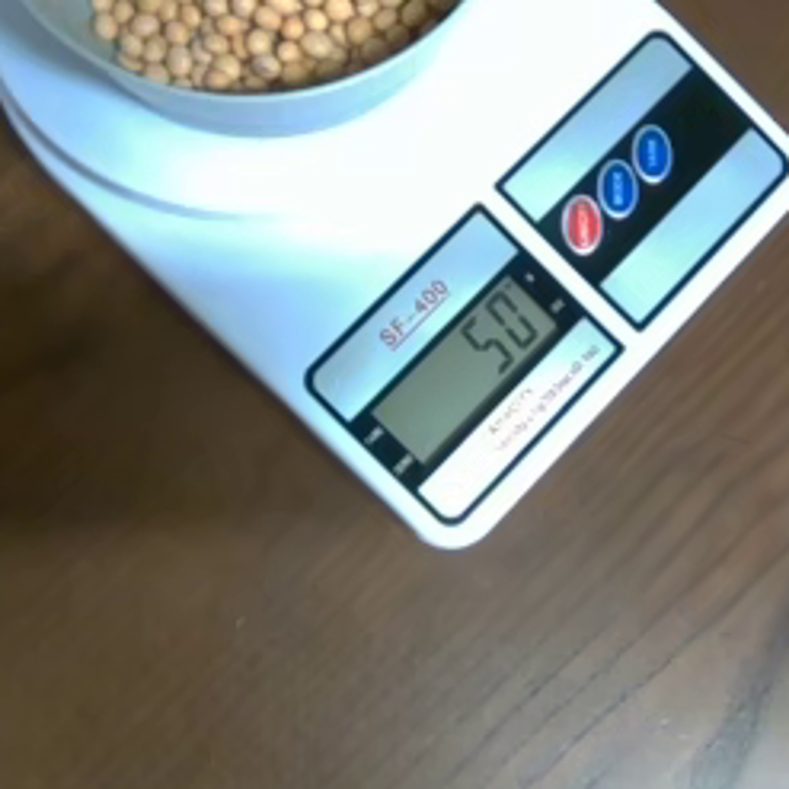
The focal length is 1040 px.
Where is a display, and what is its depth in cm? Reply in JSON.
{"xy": [503, 330], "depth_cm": 27.2}
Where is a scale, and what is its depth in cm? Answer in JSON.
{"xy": [448, 260], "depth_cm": 27.2}
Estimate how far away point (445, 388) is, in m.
0.268
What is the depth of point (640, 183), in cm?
28.2
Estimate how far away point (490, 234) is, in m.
0.274
